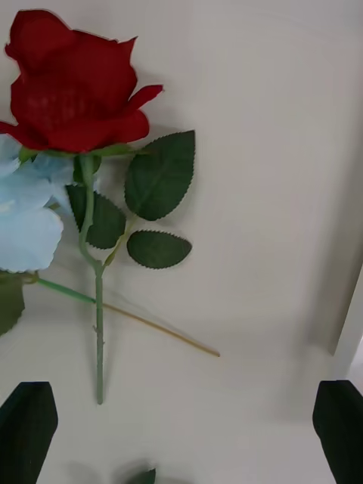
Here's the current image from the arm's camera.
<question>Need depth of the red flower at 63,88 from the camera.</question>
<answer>I'd say 5.5 in.</answer>
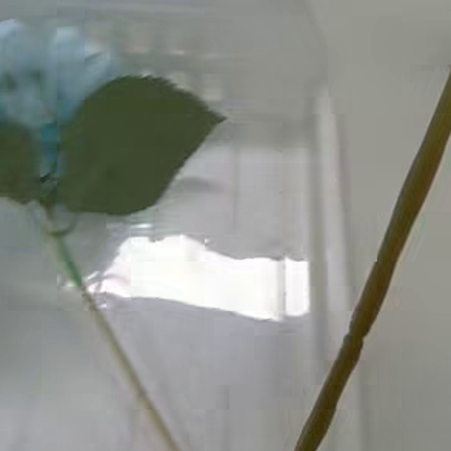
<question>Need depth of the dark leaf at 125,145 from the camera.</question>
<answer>I'd say 14.6 in.</answer>
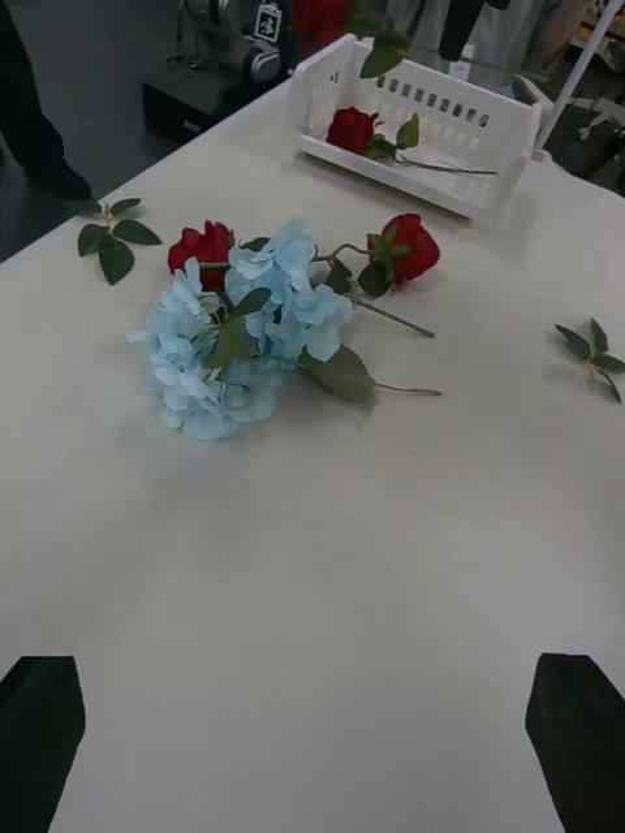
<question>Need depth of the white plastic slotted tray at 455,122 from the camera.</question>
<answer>I'd say 36.0 in.</answer>
